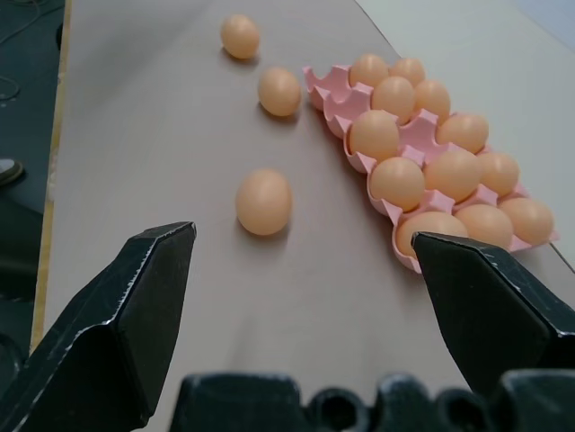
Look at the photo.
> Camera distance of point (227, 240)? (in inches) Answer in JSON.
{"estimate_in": 9.4}
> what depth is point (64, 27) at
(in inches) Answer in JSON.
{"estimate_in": 14.5}
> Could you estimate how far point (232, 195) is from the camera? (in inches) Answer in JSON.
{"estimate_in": 10.3}
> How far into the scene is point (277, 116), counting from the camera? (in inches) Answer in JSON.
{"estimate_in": 13.1}
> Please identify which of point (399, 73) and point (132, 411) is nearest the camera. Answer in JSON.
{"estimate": "point (132, 411)"}
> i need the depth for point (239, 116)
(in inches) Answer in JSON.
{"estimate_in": 12.6}
